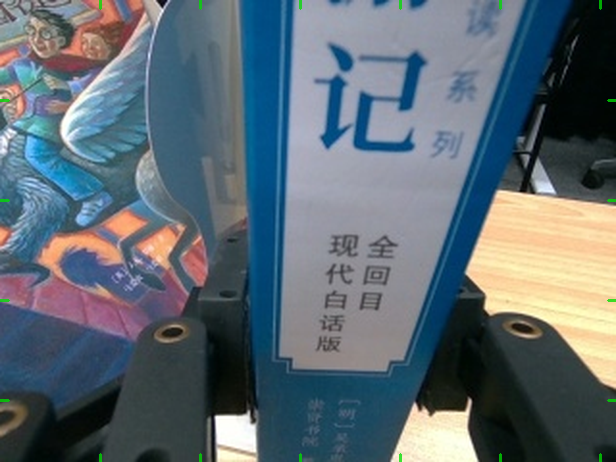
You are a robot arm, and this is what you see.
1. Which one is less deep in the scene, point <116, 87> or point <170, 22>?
point <170, 22>
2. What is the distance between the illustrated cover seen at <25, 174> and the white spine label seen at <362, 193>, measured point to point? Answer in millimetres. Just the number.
167
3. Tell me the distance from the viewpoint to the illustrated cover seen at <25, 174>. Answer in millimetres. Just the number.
165
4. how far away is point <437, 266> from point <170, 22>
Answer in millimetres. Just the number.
131
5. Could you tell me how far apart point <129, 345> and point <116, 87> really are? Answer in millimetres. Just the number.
127
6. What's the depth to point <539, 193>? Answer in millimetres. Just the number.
1538
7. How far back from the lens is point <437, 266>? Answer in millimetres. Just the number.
61
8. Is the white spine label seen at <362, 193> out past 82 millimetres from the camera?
no
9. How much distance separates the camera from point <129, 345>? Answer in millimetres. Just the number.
176
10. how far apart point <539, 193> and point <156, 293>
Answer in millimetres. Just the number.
1626
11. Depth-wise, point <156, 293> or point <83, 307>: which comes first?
point <83, 307>
